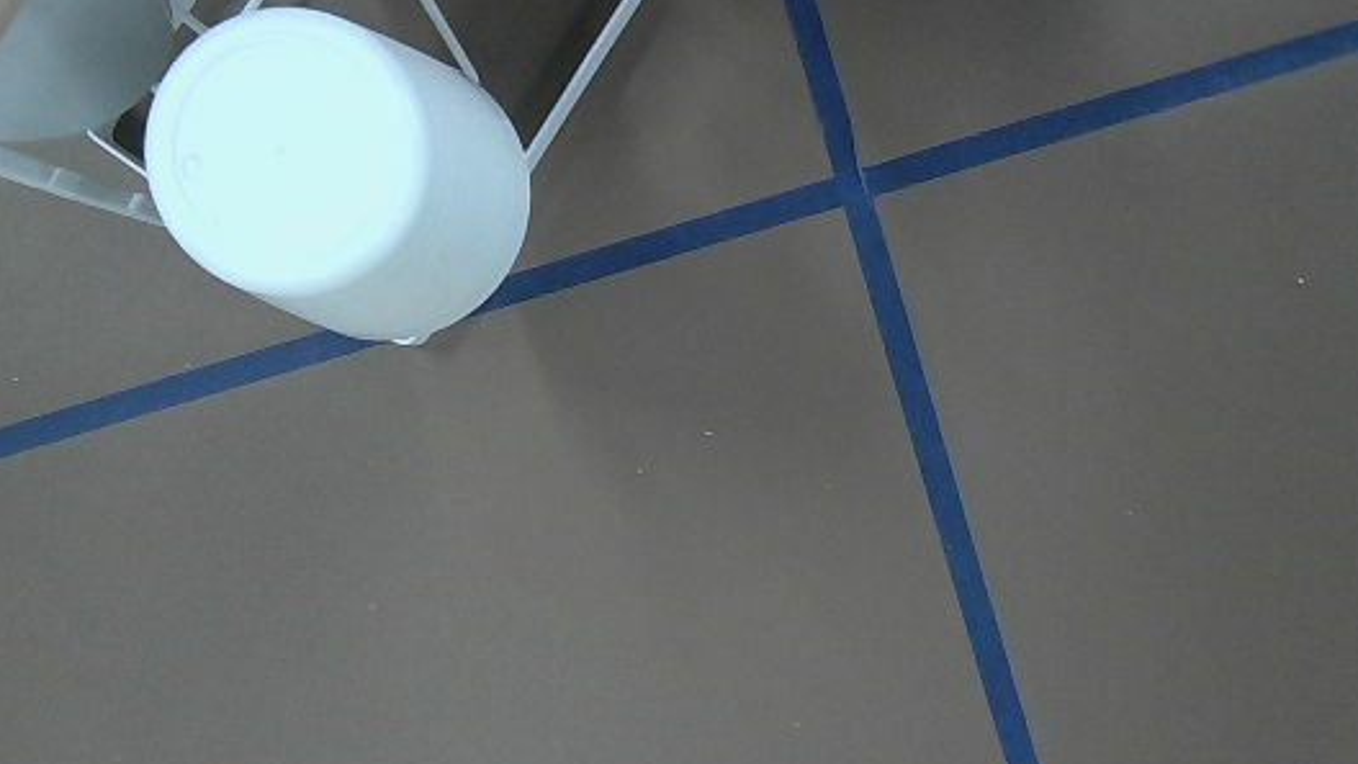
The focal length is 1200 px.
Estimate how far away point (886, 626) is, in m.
0.39
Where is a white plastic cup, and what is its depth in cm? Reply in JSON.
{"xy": [333, 171], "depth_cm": 23.5}
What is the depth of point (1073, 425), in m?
0.38
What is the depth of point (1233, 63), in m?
0.38
